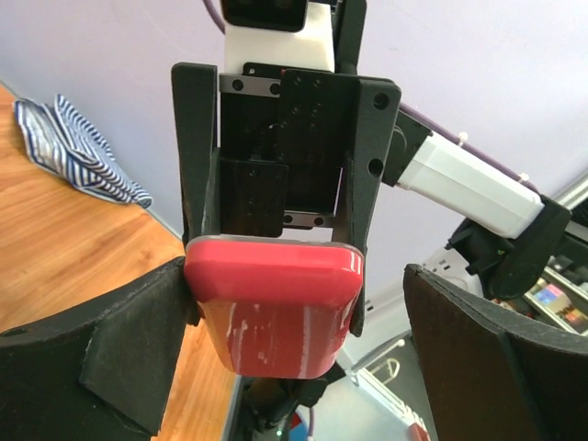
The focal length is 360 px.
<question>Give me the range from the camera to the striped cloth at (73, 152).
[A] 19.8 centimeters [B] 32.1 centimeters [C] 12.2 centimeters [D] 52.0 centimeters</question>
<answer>D</answer>
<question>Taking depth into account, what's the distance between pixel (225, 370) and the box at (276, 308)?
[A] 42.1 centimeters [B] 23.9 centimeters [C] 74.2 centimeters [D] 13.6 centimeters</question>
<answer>A</answer>
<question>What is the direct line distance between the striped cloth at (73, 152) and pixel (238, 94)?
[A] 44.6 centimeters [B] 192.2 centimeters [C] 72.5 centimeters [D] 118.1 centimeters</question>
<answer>A</answer>
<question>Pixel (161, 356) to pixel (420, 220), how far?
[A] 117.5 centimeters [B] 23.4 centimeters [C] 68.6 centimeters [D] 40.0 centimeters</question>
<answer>C</answer>
